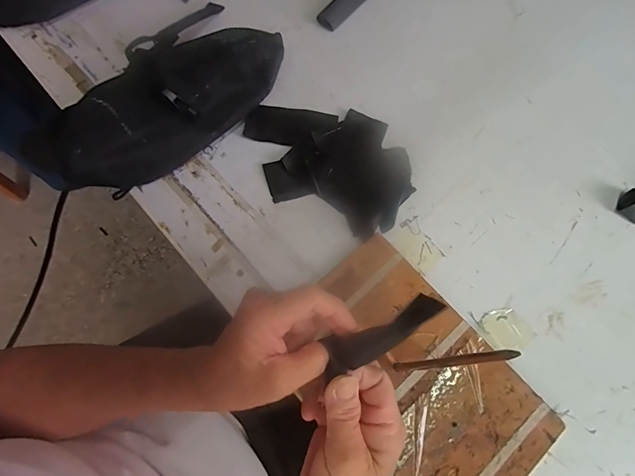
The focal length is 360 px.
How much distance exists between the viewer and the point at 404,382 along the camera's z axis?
1.208 feet

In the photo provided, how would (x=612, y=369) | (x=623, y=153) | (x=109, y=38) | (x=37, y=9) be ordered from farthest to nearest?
(x=37, y=9)
(x=109, y=38)
(x=623, y=153)
(x=612, y=369)

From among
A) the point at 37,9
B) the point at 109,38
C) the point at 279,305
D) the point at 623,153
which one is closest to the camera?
the point at 279,305

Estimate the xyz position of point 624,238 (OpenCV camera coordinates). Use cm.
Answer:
(37.5, 0.0, 43.1)

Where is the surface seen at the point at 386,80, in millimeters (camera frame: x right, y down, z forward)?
(96, -218, 500)

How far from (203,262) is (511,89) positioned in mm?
479

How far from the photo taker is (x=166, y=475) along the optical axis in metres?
0.297

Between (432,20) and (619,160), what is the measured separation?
326 millimetres

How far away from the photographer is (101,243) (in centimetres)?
124.2

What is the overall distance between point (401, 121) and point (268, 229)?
0.746 ft

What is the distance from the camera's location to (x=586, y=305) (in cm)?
40.7

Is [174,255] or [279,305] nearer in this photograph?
[279,305]

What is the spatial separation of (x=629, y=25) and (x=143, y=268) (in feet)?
4.304

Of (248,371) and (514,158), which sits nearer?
(248,371)

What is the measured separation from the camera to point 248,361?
0.224m

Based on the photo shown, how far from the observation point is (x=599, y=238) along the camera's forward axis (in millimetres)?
431

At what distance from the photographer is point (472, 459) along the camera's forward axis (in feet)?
1.138

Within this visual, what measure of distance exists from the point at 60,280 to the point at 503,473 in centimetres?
130.9

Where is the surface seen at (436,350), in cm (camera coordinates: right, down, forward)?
(12.5, 11.8, 37.8)

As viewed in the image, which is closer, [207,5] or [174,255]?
[207,5]

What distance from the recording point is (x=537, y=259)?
424 millimetres

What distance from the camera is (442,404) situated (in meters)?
0.359

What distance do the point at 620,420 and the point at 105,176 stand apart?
60.0 centimetres
